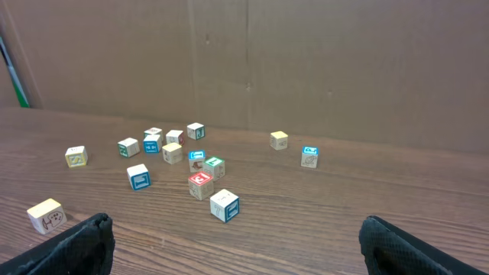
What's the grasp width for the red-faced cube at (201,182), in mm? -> 37
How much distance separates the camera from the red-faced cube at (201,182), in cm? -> 39.4
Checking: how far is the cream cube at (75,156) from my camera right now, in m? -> 0.488
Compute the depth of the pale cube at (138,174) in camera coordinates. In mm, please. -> 418
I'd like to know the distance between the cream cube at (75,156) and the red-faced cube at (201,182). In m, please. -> 0.285
